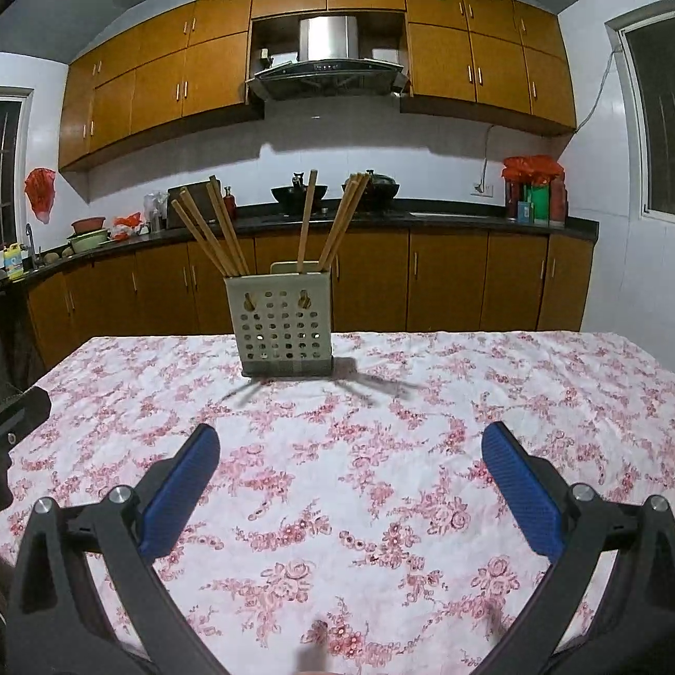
the pale perforated utensil holder at (280, 312) width across (centimeters): 12.8
greater camera distance (the red floral cloth at (352, 535), the pale perforated utensil holder at (280, 312)): pale perforated utensil holder
